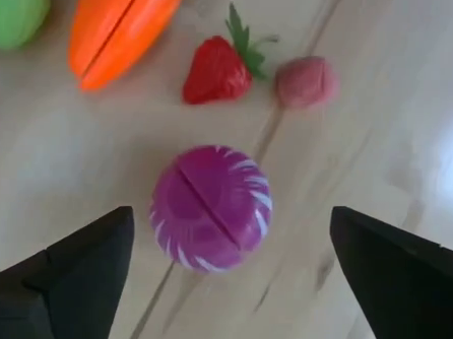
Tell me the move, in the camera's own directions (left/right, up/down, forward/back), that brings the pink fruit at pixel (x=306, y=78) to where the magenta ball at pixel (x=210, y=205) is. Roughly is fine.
left 48 millimeters, down 60 millimeters and back 37 millimeters

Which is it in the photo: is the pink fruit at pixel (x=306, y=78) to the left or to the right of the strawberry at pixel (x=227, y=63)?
right

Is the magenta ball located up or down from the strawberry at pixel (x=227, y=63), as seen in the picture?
down

